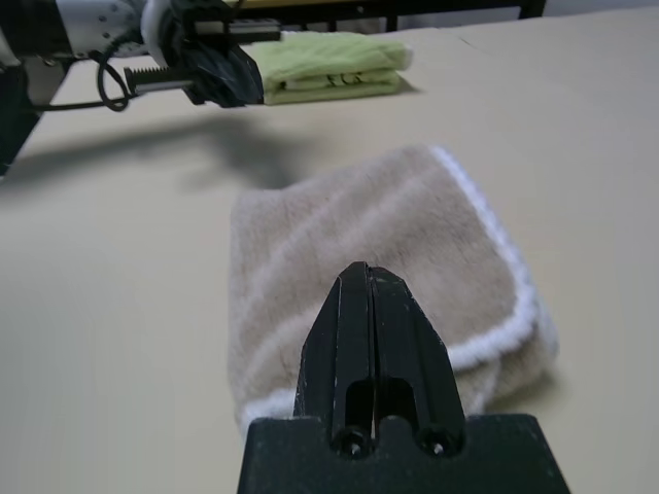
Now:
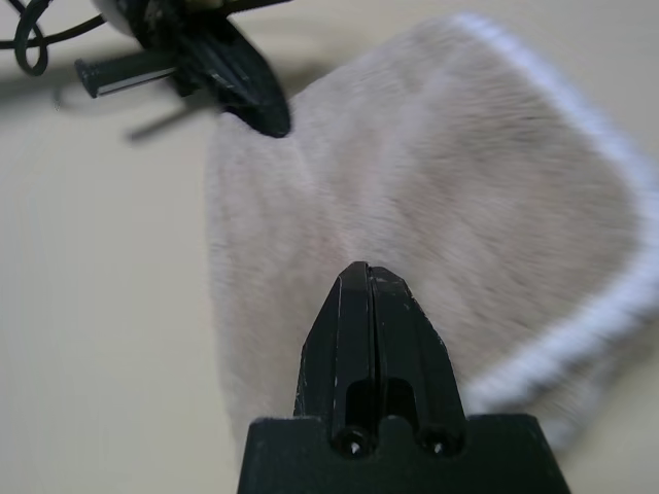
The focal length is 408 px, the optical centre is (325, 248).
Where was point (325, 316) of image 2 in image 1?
on the gripper
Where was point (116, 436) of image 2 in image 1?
[174, 415]
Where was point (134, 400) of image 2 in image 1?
[187, 392]
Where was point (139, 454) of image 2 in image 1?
[189, 427]
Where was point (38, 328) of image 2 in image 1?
[121, 339]
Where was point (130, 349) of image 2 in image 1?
[185, 358]
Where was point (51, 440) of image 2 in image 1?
[130, 413]
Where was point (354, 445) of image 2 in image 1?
on the gripper
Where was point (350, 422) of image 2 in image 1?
on the gripper
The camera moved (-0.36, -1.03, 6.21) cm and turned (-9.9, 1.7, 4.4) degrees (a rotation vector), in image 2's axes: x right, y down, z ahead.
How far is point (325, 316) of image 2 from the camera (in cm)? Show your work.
Same point in image 1: it moves with the camera, so can't triangulate
Estimated depth: about 9.7 cm
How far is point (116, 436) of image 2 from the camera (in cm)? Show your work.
Same point in image 1: (174, 415)
Lens distortion: small
With the camera's turn undone = (174, 415) rotated by (9.9, -1.7, -4.4) degrees = (179, 350)
Parallax in y = 350 - 436 = -86 px
Pixels from centre = 350 - 248 = 102 px
Depth = (focal length * move down - pixels from centre * move ahead) / parallax = (408 * (-1.03) - 102 * 6.21) / (-86) = (-420.24 - 633.42) / (-86) = -1053.66 / (-86) = 12.3 cm
